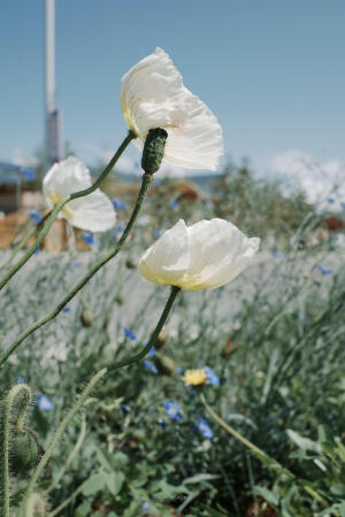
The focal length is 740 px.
For the white poppy flower at (170, 113) and the curved green stem at (262, 454), whose distance to the camera is larger?
=> Farther: the curved green stem
Say which is more distant from the camera: the leaf at (200, 478) or the seed pod at (153, 149).
=> the leaf
What is the true length of the seed pod at (153, 149), not its size in pixels? A rough figure will do.
=> I make the seed pod at (153, 149) about 2 cm.
